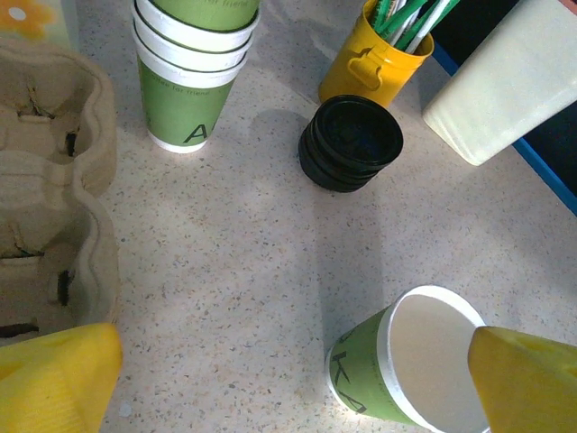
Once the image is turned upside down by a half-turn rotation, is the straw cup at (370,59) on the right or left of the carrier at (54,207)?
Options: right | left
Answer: left
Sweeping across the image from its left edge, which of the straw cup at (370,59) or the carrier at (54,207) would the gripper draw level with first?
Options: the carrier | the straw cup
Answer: the carrier
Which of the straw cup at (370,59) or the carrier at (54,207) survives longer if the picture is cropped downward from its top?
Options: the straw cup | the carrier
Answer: the carrier
